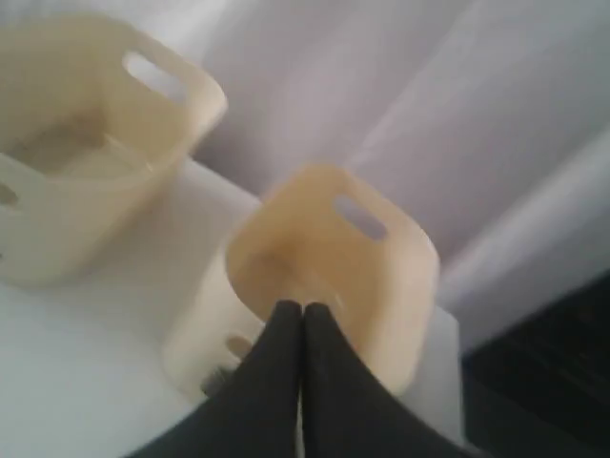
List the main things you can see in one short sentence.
There are cream-coloured bins with handle holes, a dark pointed gripper part, and a pale curtain-like backdrop.
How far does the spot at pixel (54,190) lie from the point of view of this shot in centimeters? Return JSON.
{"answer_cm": 30.8}
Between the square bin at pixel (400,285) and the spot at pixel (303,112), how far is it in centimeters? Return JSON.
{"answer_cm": 26.6}
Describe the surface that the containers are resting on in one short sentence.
They are resting on a plain, pale white or grey surface.
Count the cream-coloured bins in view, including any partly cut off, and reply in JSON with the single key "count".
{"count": 2}
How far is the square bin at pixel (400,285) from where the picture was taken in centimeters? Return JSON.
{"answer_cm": 48.8}
